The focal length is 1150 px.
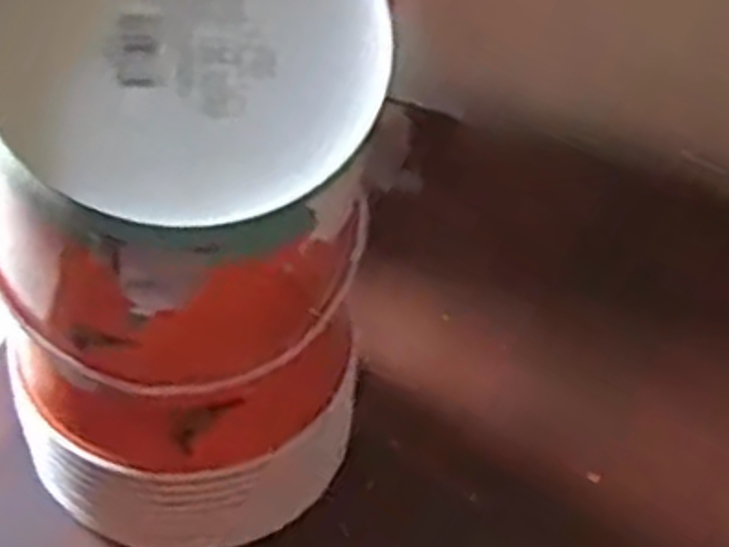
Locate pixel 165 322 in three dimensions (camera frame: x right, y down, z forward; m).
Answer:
(-0.082, 0.020, 0.468)

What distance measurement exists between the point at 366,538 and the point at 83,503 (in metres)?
0.145

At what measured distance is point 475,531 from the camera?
0.572 meters

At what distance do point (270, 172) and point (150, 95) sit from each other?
46mm

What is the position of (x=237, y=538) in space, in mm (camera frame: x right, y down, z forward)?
(-61, 127, 539)

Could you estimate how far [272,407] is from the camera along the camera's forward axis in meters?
0.507

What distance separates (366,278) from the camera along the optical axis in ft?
2.111

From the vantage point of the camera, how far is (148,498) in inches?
19.79

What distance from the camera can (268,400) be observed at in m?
0.504

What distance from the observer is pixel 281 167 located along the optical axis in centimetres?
35.2

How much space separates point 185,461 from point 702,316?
0.346 m

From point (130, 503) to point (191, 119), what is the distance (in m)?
0.219

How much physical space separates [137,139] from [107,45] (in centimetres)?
3.3

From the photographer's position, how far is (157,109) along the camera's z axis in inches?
13.99

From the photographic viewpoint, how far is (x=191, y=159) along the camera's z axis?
34.9 centimetres

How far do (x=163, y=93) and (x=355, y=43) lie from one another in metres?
0.062

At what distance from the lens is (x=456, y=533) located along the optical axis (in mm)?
571

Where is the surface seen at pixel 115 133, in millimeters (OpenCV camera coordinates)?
(-76, -42, 347)
